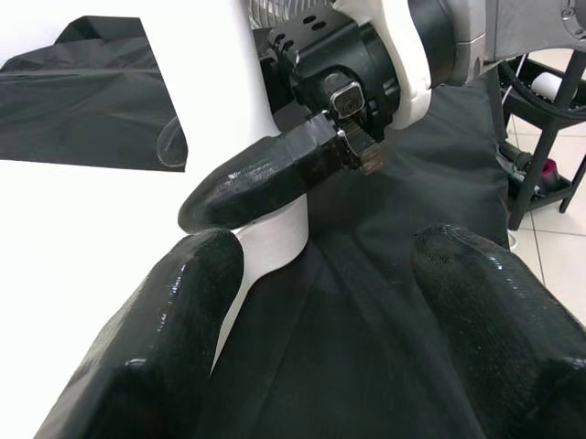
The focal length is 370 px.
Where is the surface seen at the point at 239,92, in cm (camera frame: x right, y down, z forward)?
(-2.2, -4.7, 13.8)

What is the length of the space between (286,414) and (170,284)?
0.333ft

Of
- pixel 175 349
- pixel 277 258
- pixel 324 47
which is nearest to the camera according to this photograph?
pixel 175 349

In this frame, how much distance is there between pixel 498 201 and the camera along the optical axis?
0.221 metres

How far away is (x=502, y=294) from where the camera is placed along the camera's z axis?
6.5cm

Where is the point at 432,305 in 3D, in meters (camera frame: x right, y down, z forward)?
(0.033, 0.022, 0.091)

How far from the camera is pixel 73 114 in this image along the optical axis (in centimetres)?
37.3

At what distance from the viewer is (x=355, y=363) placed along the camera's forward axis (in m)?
0.155

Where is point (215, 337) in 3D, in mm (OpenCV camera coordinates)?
(-18, 26, 80)

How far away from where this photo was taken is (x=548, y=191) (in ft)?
3.492

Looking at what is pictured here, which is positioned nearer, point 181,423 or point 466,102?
point 181,423

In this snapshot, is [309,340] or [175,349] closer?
[175,349]

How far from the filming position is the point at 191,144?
14.9cm

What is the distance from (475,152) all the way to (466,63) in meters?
0.116

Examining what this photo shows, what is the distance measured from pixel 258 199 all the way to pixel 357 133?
4.4 centimetres

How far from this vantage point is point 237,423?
5.62 inches

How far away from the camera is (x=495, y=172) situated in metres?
0.240

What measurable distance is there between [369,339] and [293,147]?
9.0cm

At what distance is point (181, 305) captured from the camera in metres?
0.065

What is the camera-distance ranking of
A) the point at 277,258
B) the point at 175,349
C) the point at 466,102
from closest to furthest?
the point at 175,349
the point at 277,258
the point at 466,102

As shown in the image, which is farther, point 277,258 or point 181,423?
point 277,258

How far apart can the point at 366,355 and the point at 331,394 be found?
2.2 cm

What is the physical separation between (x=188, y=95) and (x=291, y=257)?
96 mm
